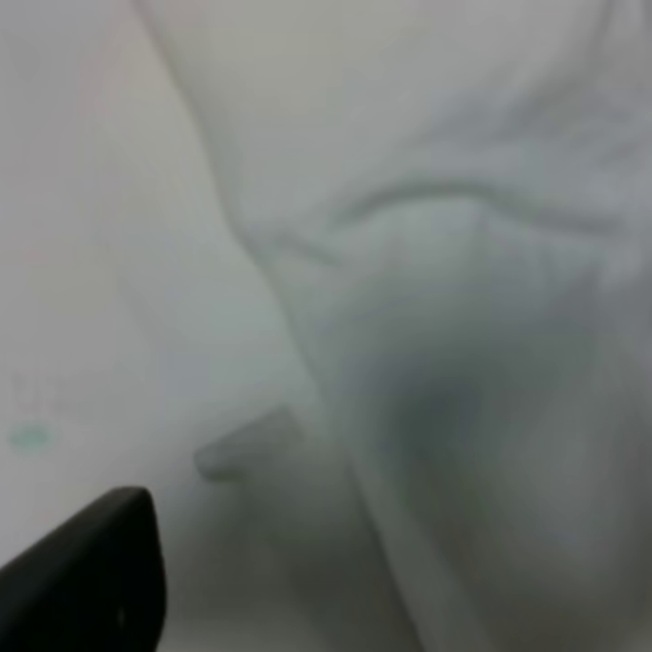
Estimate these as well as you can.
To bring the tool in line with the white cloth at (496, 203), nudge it right.
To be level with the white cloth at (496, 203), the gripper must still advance 16 cm.
